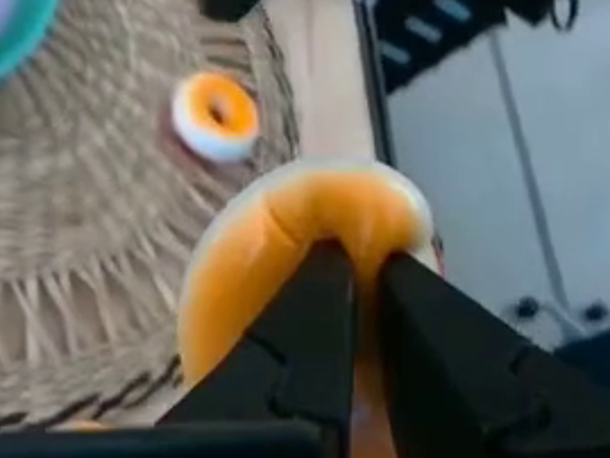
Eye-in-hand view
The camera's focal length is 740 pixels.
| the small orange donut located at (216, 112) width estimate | 1.9 in. |
